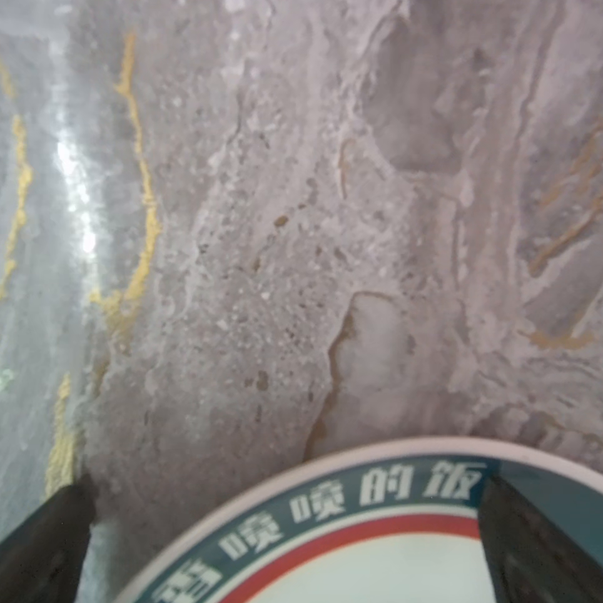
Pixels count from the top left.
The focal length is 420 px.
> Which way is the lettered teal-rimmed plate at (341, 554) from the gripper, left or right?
right
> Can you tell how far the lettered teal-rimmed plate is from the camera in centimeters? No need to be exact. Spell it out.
ten centimetres
